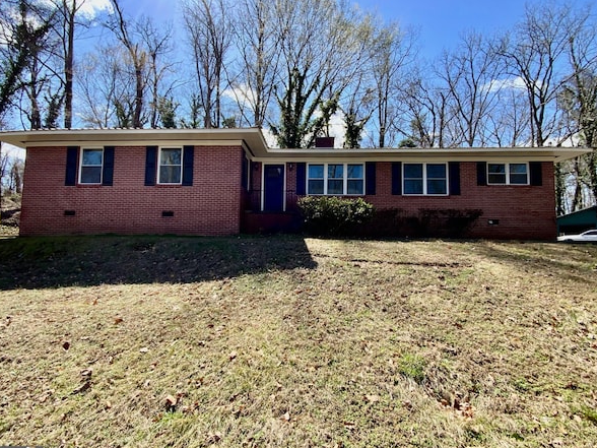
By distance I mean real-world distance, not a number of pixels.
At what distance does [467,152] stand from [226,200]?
874 centimetres

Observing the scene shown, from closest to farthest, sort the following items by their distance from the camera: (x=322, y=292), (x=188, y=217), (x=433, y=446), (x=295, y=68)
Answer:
(x=433, y=446), (x=322, y=292), (x=188, y=217), (x=295, y=68)

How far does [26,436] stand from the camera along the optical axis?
2514 mm

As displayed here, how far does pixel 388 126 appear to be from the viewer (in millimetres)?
25461

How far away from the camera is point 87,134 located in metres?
10.1

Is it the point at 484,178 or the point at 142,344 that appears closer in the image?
the point at 142,344

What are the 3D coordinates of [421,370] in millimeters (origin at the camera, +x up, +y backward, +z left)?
(-1462, -3243, -1231)

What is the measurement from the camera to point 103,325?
4.16 meters

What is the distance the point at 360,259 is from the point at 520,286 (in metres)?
2.80

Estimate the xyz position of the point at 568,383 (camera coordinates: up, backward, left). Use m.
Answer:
(-1.51, -3.09, -2.55)

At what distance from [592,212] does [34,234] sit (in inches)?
1075

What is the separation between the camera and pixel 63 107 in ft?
64.8

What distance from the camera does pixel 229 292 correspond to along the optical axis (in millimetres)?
5285

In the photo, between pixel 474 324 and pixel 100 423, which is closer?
pixel 100 423

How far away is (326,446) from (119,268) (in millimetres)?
6164

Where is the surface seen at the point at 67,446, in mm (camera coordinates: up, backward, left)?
(-1680, -2420, 1747)

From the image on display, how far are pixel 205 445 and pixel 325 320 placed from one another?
6.94 feet

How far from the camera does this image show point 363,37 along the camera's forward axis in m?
20.8

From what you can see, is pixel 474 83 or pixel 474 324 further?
pixel 474 83

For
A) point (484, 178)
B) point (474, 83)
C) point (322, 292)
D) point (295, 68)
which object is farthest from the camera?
point (474, 83)

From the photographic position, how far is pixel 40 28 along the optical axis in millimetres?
16680

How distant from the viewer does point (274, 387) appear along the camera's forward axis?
2996mm

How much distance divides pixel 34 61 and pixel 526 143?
33345 mm
